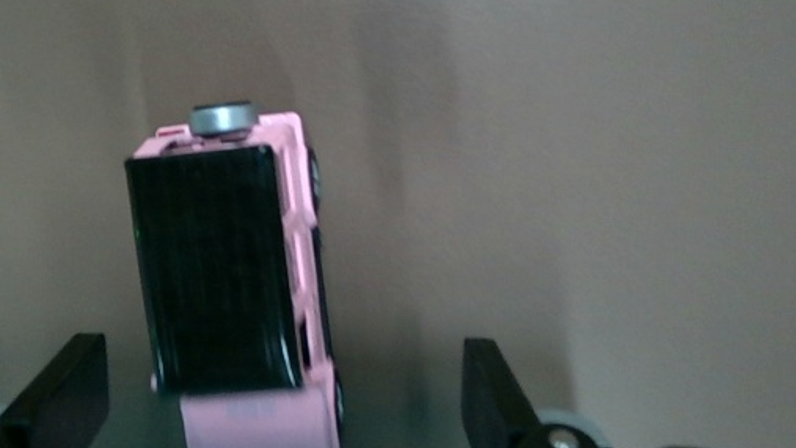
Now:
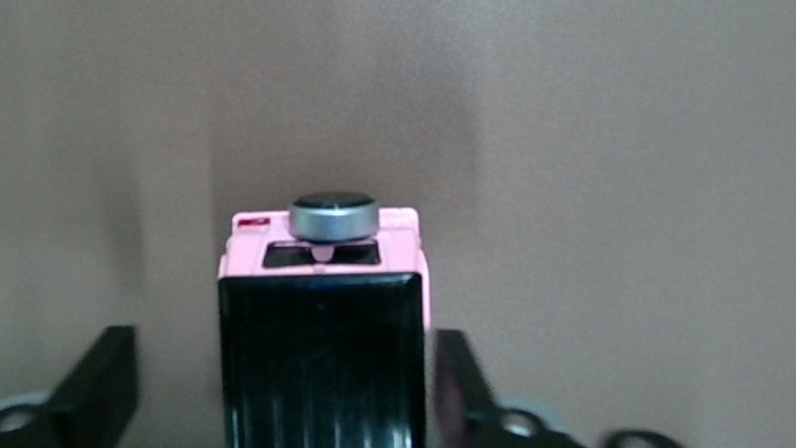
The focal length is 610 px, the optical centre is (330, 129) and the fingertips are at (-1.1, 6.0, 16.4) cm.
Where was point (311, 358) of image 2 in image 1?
[193, 213]
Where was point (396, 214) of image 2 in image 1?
[283, 120]
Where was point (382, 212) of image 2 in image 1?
[270, 116]
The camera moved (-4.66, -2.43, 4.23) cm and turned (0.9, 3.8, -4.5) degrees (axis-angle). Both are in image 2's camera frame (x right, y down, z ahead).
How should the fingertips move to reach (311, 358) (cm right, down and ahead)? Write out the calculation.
Same point in image 1: (193, 213)
Lens distortion: small
Corrected for the turn = (193, 213) rotated by (-0.9, -3.8, 4.5) degrees = (143, 212)
Shift in x = 143 - 311 = -168 px
Pixels from centre = 143 - 330 = -187 px
Depth = (focal length * move right - pixels from centre * move ahead) / shift = (610 * (-4.66) - (-187) * 4.23) / (-168) = (-2842.6 - (-791.01)) / (-168) = -2051.59 / (-168) = 12.2 cm
Right of the camera = (x - centre x) * depth / focal length = (311 - 330) * 12.2 / 610 = -0.4 cm
Down from the camera = (y - centre y) * depth / focal length = (358 - 129) * 12.2 / 610 = 4.6 cm
From the fingertips = (right, down, depth) - fingertips = (-0.4, 4.6, 12.2) - (-1.1, 6.0, 16.4) = (0.7, -1.4, -4.2) cm
Between the fingers? no
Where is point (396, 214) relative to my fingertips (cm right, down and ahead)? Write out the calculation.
Same point in image 1: (283, 120)
Lens distortion: small
Corrected for the turn = (283, 120) rotated by (-0.9, -3.8, 4.5) degrees = (243, 124)
Shift in x = 243 - 396 = -153 px
Pixels from centre = 243 - 330 = -87 px
Depth = (focal length * move right - pixels from centre * move ahead) / shift = (610 * (-4.66) - (-87) * 4.23) / (-153) = (-2842.6 - (-368.01)) / (-153) = -2474.59 / (-153) = 16.2 cm
Right of the camera = (x - centre x) * depth / focal length = (396 - 330) * 16.2 / 610 = 1.8 cm
Down from the camera = (y - centre y) * depth / focal length = (214 - 129) * 16.2 / 610 = 2.3 cm
From the fingertips = (right, down, depth) - fingertips = (1.8, 2.3, 16.2) - (-1.1, 6.0, 16.4) = (2.9, -3.7, -0.2) cm
Between the fingers? no
